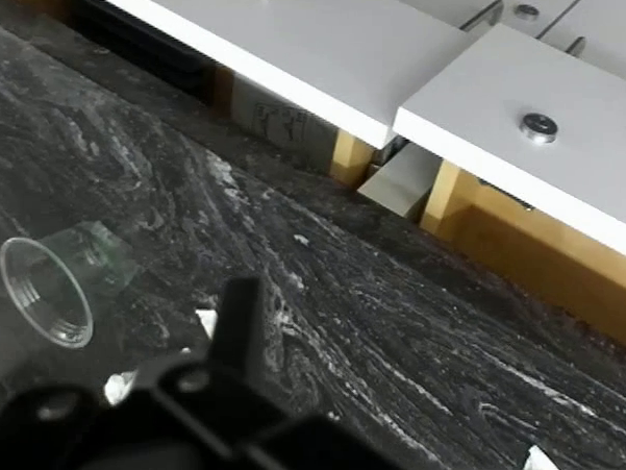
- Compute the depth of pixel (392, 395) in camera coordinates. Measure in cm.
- 54.9 centimetres
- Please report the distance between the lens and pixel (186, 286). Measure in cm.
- 62.7 centimetres
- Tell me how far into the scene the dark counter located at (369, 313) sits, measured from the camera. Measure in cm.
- 51.5 centimetres
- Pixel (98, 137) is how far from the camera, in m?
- 0.592 metres
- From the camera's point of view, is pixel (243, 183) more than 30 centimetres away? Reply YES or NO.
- YES
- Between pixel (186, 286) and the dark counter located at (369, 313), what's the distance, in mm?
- 180 millimetres
